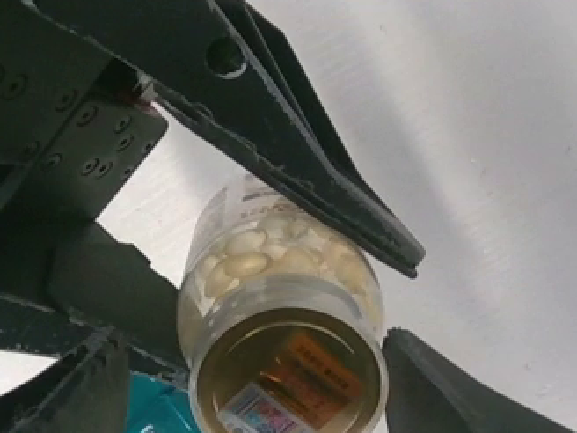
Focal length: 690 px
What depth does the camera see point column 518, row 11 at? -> 307 mm.
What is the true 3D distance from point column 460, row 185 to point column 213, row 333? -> 195 mm.
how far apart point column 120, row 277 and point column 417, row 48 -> 192 mm.
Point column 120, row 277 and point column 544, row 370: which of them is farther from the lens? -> Point column 544, row 370.
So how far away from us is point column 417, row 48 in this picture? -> 318 mm.
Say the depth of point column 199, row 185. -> 342 mm.
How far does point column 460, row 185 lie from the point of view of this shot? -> 307 mm.
